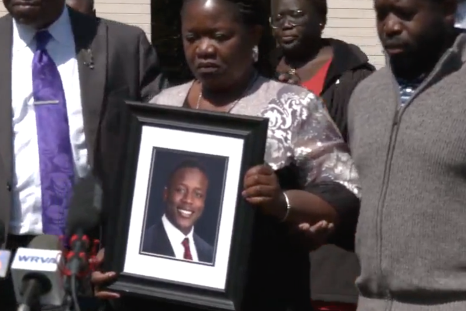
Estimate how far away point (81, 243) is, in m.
3.424
